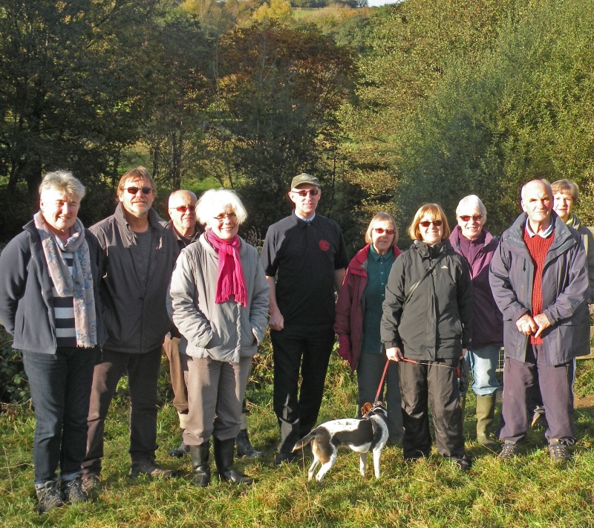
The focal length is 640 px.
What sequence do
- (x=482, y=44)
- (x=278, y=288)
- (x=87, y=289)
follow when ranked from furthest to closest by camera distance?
(x=482, y=44) → (x=278, y=288) → (x=87, y=289)

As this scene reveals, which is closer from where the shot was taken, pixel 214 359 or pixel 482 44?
pixel 214 359

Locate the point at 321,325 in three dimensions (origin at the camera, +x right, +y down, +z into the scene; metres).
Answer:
(0.19, 0.47, 4.91)

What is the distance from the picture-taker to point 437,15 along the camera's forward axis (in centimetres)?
2661

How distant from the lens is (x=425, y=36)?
27031 millimetres

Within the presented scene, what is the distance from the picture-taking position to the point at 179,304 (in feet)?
13.7

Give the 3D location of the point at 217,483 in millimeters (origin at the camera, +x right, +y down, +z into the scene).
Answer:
(-535, 1487, 4312)

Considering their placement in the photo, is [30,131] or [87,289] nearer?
[87,289]

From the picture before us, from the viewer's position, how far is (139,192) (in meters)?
4.38

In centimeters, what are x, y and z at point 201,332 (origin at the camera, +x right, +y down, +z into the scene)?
(-61, 44, 410)

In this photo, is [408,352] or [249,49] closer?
[408,352]

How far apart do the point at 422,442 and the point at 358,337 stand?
901 mm

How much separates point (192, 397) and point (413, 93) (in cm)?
2481

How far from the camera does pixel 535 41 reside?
19.6 metres

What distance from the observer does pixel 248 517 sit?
12.5 feet

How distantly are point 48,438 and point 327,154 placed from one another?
2404 cm

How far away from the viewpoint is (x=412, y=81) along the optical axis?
1061 inches

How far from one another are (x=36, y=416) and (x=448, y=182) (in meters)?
17.6

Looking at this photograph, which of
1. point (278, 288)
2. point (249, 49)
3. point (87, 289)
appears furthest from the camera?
point (249, 49)

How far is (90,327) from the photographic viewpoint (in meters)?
4.00

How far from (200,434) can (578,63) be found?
17976 millimetres

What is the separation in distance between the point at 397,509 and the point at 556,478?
119 centimetres

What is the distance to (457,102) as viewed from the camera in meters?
20.8
